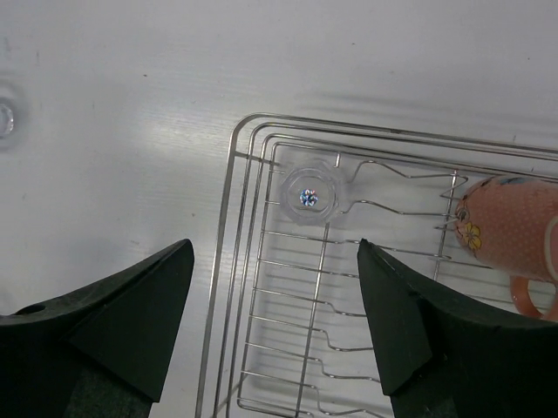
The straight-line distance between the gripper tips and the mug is 19.0 cm.
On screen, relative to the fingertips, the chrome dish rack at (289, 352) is lower.
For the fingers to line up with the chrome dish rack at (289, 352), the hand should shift 0.9 cm to the right.
